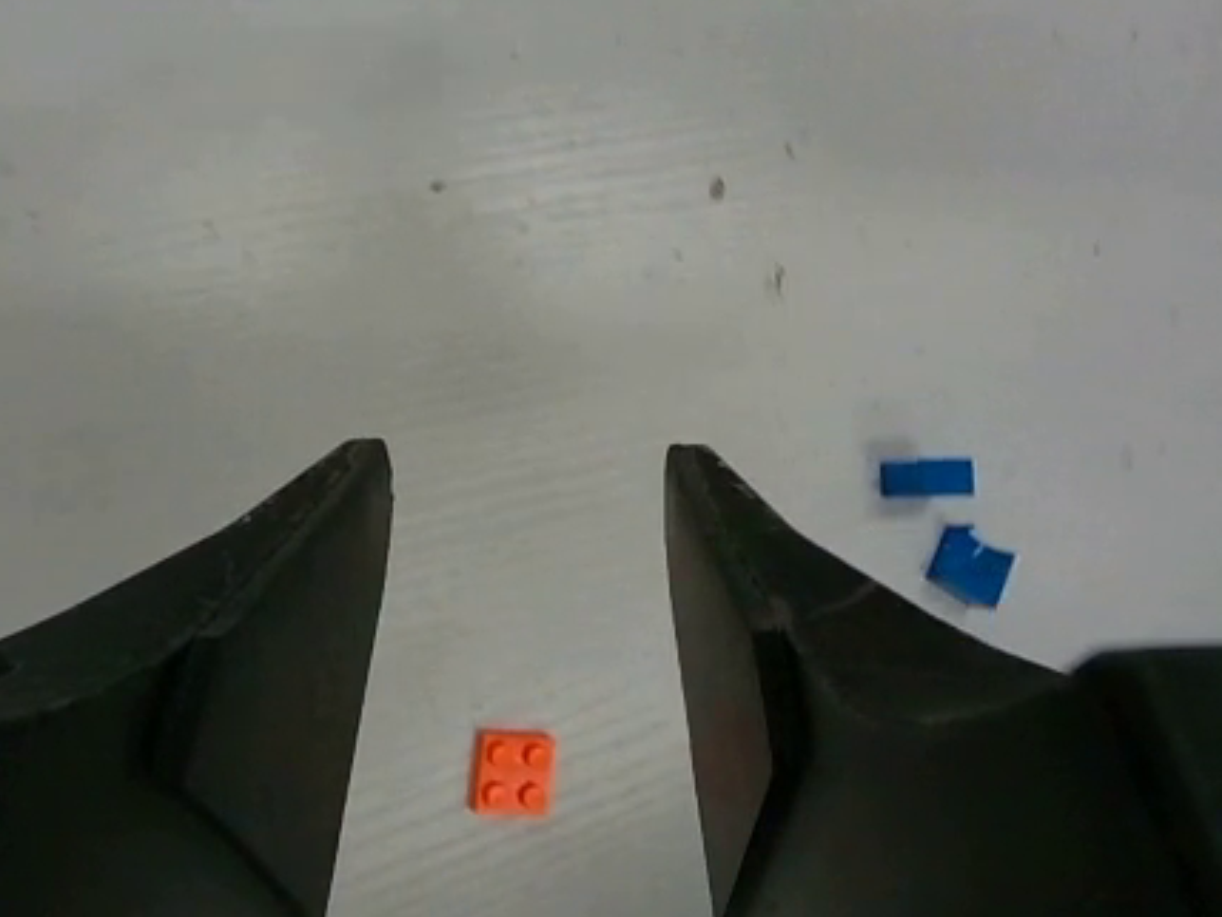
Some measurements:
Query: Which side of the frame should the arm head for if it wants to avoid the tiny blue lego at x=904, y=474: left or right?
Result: Left.
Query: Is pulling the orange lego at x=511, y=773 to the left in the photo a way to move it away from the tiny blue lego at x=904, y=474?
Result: Yes.
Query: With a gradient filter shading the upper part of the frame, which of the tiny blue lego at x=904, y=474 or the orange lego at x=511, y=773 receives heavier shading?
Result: The tiny blue lego.
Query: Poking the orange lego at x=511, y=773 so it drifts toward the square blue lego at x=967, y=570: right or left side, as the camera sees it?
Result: Left.
